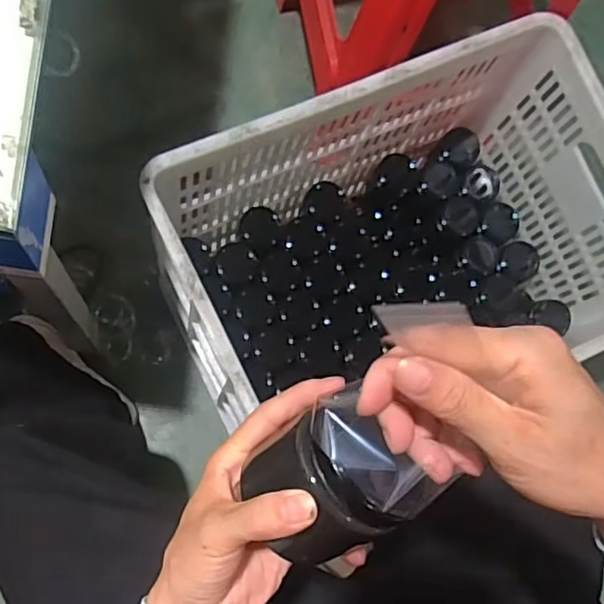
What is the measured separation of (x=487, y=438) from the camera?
0.226 metres

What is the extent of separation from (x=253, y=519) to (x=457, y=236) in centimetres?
85.9

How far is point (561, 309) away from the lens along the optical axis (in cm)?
98.6

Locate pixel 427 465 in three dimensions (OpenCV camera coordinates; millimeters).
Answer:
(55, 74, 257)

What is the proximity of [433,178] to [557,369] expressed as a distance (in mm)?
823

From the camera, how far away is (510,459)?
22.4cm

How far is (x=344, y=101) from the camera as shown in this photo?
76.5 cm

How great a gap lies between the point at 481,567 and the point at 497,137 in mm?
723

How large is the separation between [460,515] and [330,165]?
593 mm

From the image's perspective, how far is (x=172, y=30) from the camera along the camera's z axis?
1106 millimetres

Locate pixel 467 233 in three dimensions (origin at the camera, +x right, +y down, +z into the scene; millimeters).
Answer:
(265, -99, 1024)

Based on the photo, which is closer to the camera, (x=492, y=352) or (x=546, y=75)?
(x=492, y=352)

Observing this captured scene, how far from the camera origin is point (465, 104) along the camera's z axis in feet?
3.166

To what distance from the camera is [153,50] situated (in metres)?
1.087

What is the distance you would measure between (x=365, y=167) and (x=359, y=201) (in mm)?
66

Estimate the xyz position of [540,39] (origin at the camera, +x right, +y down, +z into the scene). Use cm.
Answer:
(29.8, -31.9, 85.6)

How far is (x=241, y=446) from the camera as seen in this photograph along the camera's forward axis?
11.49 inches

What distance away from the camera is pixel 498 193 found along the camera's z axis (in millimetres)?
1034

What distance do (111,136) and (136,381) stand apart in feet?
1.331

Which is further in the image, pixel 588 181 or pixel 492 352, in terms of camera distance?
pixel 588 181
